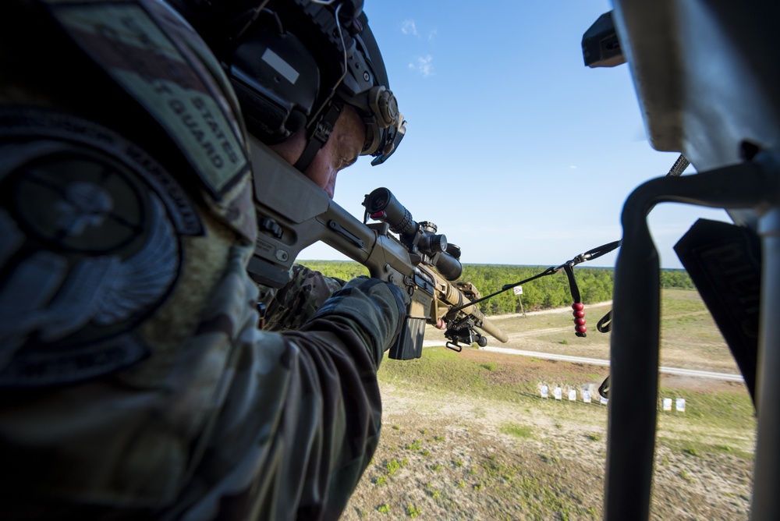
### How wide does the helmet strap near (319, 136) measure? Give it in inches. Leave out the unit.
0.8

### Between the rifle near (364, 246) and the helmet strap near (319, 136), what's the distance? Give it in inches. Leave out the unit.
7.4

